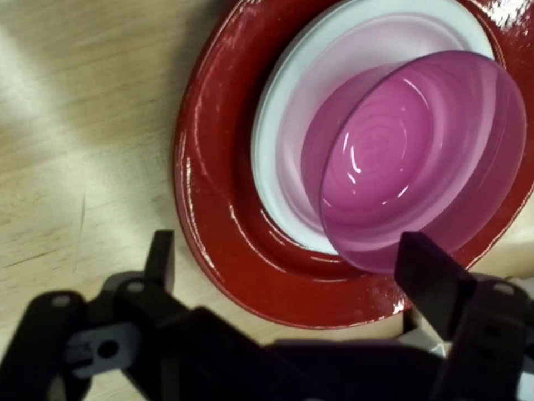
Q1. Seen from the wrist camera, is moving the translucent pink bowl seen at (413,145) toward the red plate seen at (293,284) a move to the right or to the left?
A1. left

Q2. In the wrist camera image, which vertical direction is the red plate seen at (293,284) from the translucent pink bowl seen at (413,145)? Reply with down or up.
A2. down

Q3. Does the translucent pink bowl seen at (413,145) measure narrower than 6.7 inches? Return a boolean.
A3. true

